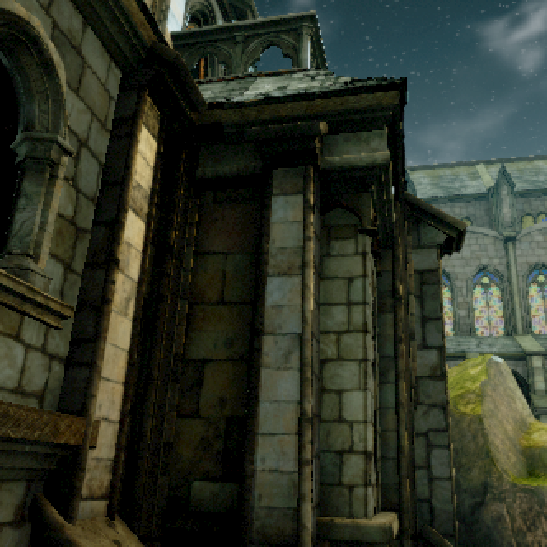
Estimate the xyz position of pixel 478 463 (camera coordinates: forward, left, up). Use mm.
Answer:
(8766, -3505, -3247)

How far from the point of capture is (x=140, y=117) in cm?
480

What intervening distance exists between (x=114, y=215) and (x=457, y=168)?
42833 mm

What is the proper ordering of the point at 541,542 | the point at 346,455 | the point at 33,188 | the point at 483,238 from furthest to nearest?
the point at 483,238, the point at 541,542, the point at 346,455, the point at 33,188

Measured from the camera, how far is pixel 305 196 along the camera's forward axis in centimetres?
523

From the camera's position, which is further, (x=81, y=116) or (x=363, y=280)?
(x=363, y=280)

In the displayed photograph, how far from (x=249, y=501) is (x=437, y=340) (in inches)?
129

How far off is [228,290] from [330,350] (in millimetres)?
1211

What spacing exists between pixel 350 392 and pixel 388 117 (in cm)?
284

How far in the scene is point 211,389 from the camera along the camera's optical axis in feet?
16.6

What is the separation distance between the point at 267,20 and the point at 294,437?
6222 mm

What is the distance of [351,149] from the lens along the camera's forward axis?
18.2 ft

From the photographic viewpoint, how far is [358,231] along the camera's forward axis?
17.6 feet

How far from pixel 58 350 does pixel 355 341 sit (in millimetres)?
2609

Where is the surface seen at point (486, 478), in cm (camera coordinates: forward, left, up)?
(844, -352, -337)

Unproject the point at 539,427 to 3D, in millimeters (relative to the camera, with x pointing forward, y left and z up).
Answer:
(10123, -5251, -3038)

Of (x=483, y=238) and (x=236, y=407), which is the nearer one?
(x=236, y=407)

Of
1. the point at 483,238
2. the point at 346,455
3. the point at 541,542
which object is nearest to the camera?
the point at 346,455

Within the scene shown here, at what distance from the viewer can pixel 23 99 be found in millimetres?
4135

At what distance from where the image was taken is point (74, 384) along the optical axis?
12.7ft

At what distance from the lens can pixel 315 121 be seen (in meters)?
5.11

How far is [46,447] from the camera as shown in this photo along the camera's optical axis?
11.3ft

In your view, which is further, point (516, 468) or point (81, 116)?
point (516, 468)
